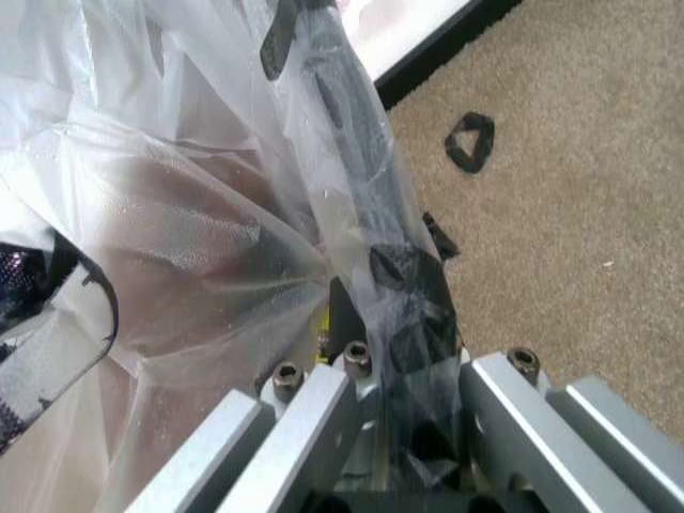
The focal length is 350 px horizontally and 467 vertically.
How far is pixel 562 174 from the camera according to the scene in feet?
1.354

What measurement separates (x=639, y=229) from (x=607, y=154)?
7.4cm

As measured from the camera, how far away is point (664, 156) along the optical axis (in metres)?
0.374

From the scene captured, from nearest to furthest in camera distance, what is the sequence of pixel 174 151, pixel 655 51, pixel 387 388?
pixel 387 388 → pixel 174 151 → pixel 655 51

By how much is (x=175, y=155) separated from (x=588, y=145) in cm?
46.0

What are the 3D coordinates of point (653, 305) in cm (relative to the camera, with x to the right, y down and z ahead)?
(31.5, 3.5, 34.6)

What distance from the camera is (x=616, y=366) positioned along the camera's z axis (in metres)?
0.345

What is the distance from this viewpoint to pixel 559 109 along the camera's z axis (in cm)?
43.2

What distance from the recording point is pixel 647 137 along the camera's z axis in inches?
15.17

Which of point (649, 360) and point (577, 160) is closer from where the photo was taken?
point (649, 360)

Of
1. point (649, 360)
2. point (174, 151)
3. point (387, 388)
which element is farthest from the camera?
point (649, 360)

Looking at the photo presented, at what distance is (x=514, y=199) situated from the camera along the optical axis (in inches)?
16.89

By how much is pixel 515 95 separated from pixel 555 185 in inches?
4.31

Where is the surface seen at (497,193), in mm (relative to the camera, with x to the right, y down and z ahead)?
(200, -61, 439)

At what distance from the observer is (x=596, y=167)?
399mm

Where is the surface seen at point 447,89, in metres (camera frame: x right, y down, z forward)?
(0.157, -0.184, 0.503)

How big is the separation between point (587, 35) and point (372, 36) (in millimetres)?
272

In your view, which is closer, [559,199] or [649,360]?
[649,360]

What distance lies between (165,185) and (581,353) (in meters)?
0.405

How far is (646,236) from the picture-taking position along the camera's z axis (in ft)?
1.191

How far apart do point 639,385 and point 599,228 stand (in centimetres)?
12.7

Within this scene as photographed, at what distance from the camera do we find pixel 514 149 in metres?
0.444

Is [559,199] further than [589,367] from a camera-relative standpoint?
Yes
